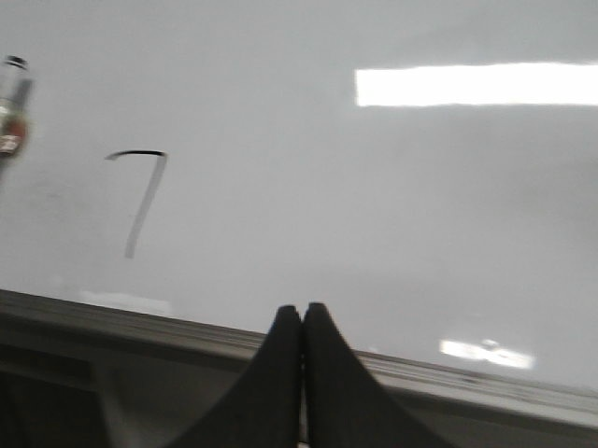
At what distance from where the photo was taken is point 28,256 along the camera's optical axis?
366mm

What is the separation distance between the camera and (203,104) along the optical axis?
35.9 centimetres

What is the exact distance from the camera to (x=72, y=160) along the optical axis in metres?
0.38

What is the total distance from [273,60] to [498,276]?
0.732 ft

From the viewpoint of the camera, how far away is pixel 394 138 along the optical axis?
1.025 feet

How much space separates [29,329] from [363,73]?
31.8cm

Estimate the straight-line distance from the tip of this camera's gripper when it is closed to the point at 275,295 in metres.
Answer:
0.19

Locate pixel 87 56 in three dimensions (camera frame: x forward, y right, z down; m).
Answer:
(0.403, -0.188, -0.138)

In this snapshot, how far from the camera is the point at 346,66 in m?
0.34

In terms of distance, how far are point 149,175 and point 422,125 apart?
8.17 inches

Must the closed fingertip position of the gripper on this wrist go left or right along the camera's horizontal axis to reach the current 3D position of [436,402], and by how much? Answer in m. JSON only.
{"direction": "right", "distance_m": 0.077}

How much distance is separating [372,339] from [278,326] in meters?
0.20

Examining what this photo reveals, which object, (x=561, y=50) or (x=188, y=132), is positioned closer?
(x=561, y=50)

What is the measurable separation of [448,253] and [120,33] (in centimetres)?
32.8

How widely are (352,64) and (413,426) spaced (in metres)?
0.30

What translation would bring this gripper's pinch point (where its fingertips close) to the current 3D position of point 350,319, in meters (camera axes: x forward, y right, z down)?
(0.173, 0.030, 0.035)

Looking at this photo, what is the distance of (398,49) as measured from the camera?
1.076 feet

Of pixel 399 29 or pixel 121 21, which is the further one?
pixel 121 21

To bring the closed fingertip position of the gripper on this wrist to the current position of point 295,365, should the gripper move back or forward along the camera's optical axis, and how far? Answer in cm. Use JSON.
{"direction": "back", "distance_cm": 3.2}

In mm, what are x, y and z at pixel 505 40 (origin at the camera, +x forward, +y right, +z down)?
(309, 136, -116)

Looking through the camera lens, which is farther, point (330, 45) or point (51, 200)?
point (51, 200)

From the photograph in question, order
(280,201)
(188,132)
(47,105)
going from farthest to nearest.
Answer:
(47,105) → (188,132) → (280,201)

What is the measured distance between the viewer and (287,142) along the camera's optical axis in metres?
0.33

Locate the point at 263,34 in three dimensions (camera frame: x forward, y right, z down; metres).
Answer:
(0.361, -0.031, -0.142)

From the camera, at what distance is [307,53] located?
346 millimetres

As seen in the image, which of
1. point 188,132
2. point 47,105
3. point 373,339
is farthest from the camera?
point 47,105

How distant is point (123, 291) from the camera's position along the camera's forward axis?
337mm
